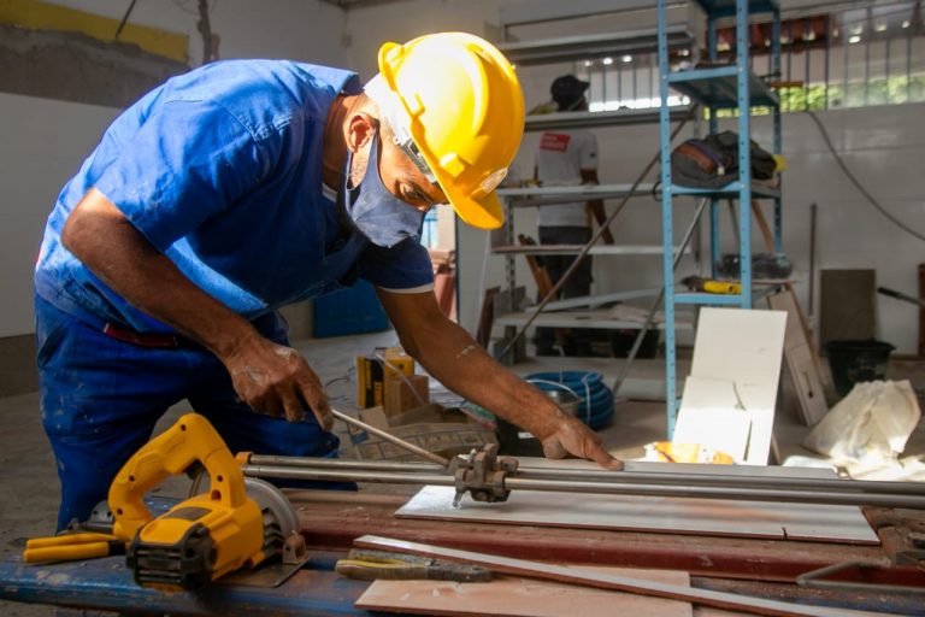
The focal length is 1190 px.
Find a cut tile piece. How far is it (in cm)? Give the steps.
Position in the image: (737, 374)
Endpoints: (737, 459), (738, 309)
Size in the image = sqrt((738 - 737)^2 + (459 - 309)^2) = 150 px
Actual size ≈ 40.8 cm
Distance from the camera = focal length * actual size / size in the image = 1190 * 40.8 / 150 = 323.7 cm
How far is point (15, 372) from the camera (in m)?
4.491
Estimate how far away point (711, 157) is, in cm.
328.2
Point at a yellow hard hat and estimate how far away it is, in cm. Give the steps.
Position in the image: (455, 117)
Endpoints: (419, 37), (501, 223)
Size in the image = sqrt((501 - 419)^2 + (223 - 37)^2) = 203 px
Actual size ≈ 27.6 cm
Distance from the camera = focal length * actual size / size in the image = 1190 * 27.6 / 203 = 161.8 cm
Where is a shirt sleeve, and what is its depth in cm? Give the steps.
Position in the image: (182, 169)
Endpoints: (116, 206), (248, 131)
Size in the image = sqrt((248 - 116)^2 + (206 - 131)^2) = 152 px
Actual size ≈ 20.1 cm
Distance from the camera = focal length * actual size / size in the image = 1190 * 20.1 / 152 = 157.4 cm
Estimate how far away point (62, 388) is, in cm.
181.0
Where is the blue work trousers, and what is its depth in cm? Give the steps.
Position in the image: (134, 400)
Endpoints: (40, 391), (339, 441)
Size in the image = sqrt((339 - 40)^2 + (441 - 391)^2) = 303 px
Actual size ≈ 46.3 cm
Distance from the camera = focal length * actual size / size in the image = 1190 * 46.3 / 303 = 181.8 cm
